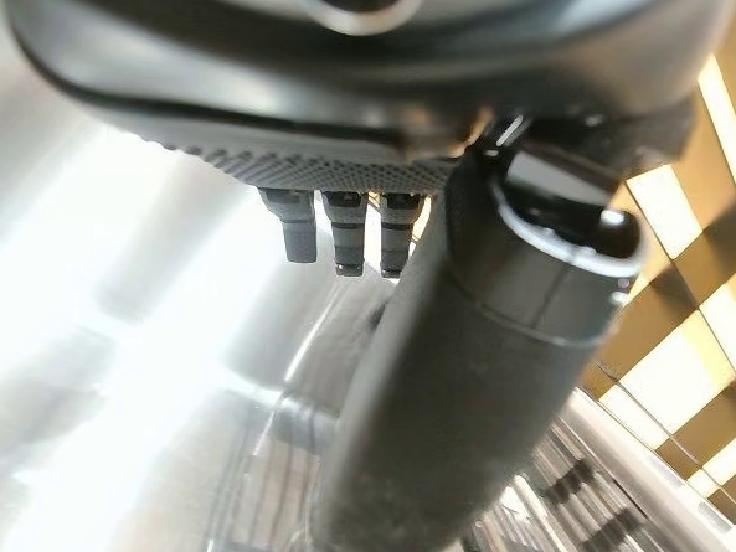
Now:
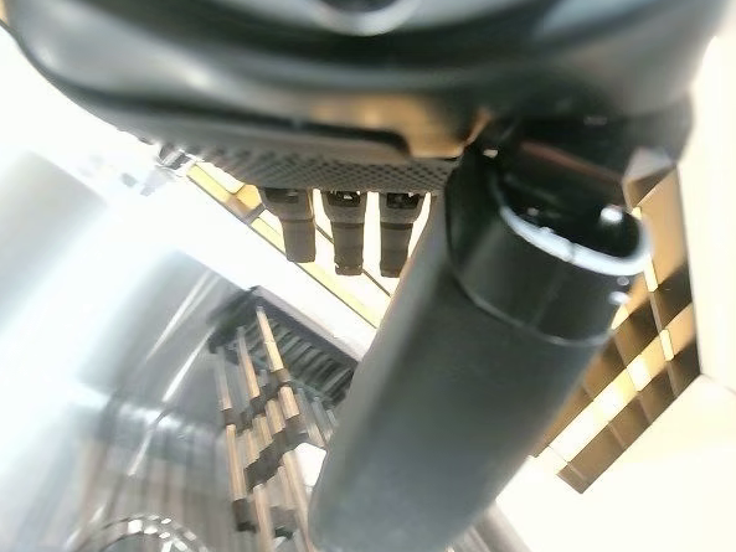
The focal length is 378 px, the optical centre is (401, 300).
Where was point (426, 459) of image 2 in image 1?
moved
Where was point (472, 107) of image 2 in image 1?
on the gripper
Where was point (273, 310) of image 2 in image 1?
hidden
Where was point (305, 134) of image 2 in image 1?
on the gripper
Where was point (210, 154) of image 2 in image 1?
on the gripper
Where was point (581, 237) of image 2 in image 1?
on the gripper
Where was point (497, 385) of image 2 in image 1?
on the gripper
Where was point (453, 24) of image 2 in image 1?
on the gripper
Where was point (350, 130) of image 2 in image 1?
on the gripper
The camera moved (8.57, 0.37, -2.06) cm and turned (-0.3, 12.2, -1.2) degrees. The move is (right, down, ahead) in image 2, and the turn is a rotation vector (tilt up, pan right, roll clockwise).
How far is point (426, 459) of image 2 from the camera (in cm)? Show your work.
Same point in image 1: it moved, so can't triangulate
Depth by eye ~ 7.3 cm
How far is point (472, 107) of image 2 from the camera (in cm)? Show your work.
Same point in image 1: it moves with the camera, so can't triangulate
Depth by eye ~ 5.2 cm
